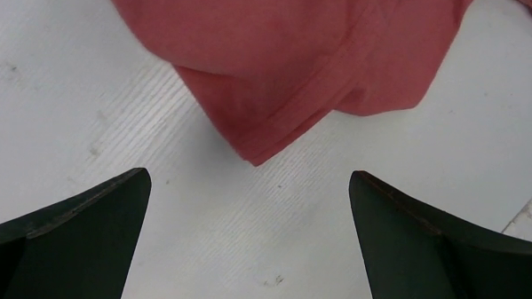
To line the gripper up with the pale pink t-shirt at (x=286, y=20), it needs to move two centimetres right.
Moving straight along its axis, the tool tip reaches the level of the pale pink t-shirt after fourteen centimetres.
